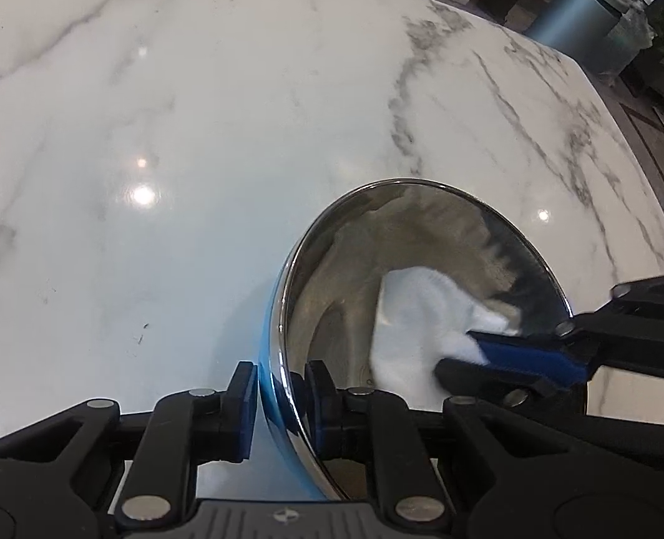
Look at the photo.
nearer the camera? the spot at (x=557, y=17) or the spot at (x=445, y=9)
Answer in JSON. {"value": "spot at (x=445, y=9)"}
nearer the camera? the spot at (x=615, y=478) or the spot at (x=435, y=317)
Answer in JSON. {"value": "spot at (x=615, y=478)"}
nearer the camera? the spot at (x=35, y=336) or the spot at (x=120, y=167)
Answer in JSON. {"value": "spot at (x=35, y=336)"}
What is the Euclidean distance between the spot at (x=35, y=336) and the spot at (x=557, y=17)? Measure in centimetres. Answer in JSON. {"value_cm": 189.7}
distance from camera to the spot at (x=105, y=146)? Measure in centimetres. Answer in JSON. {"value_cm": 20.0}
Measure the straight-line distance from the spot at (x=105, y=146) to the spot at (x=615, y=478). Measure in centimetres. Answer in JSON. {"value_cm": 22.9}
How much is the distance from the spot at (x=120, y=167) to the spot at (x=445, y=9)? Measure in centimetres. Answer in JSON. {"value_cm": 38.8}
